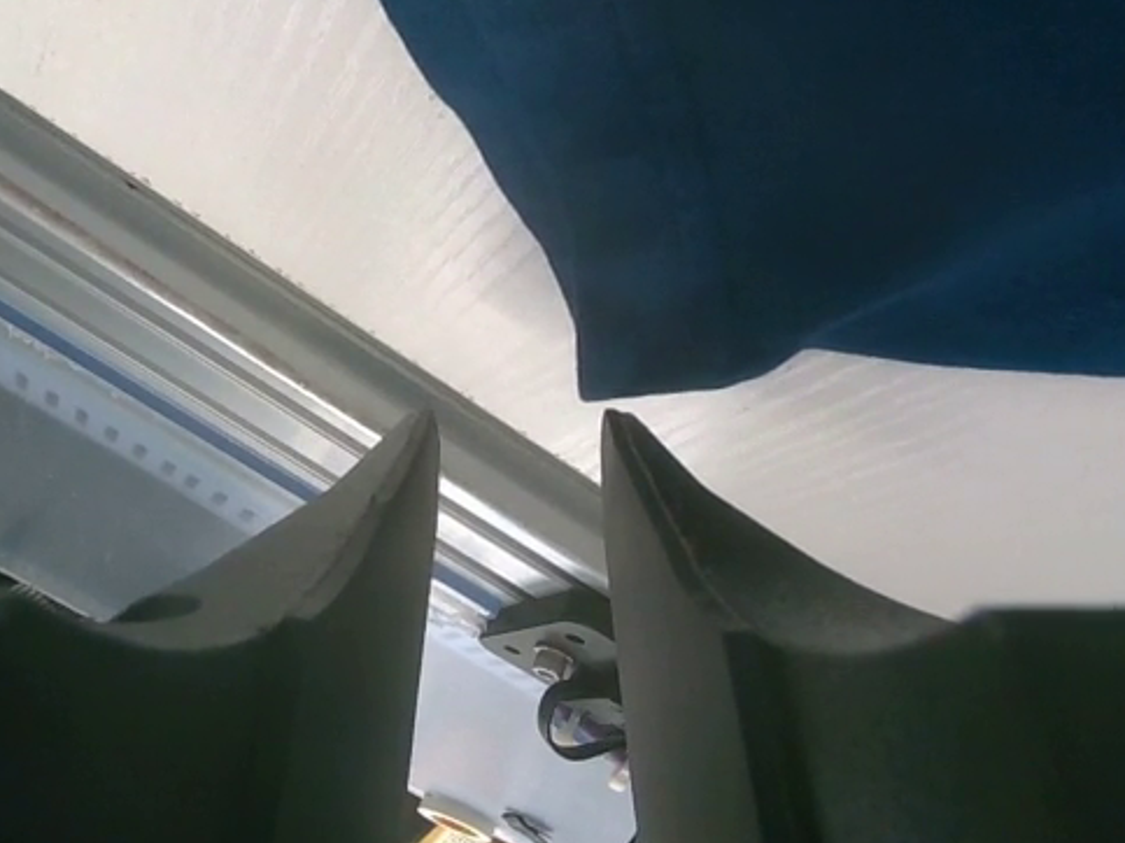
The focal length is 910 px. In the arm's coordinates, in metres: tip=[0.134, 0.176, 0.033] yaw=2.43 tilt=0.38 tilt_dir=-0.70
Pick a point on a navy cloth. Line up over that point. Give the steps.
Navy cloth: at (876, 66)
Going straight down, the gripper lands at: (568, 331)
Gap right in the picture ≈ 0.036 m
Gap up in the picture ≈ 0.068 m
Picture right, in the arm's axes = (cos(yaw), sin(yaw)) = (cos(2.43), sin(2.43)) = (-0.757, 0.653)
Picture up, in the arm's axes = (-sin(yaw), cos(yaw)) = (-0.653, -0.757)
Move = gap right * picture right + gap up * picture up = 0.036 * (-0.757, 0.653) + 0.068 * (-0.653, -0.757) = (-0.072, -0.028) m
Goal = tip + move = (0.134, 0.176) + (-0.072, -0.028) = (0.062, 0.148) m
Distance to move = sqrt((-0.072)^2 + (-0.028)^2) = 0.077 m
Lined up already (within 0.02 m)? 0.077 >= 0.02, so no
